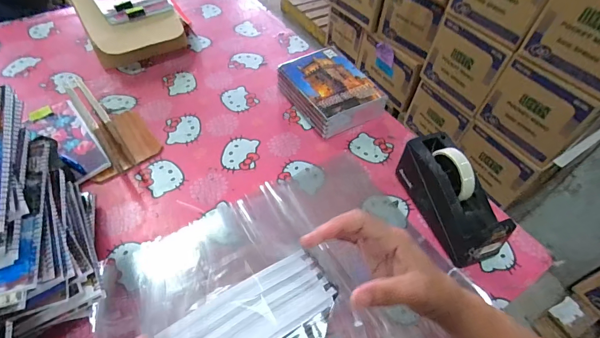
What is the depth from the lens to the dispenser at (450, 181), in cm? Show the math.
Edges: (409, 140), (494, 255)
Actual size parallel to the image plane ~ 22.9 cm
Apparent size = sqrt((494 - 409)**2 + (255 - 140)**2) = 143 px
Focal length ~ 340 px
Depth = focal length * actual size / apparent size = 340 * 22.9 / 143 = 54.4 cm
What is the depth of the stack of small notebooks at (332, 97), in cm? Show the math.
Edges: (298, 56), (361, 124)
Actual size parallel to the image plane ~ 20.0 cm
Apparent size = sqrt((361 - 298)**2 + (124 - 56)**2) = 93 px
Depth = focal length * actual size / apparent size = 340 * 20.0 / 93 = 73.1 cm
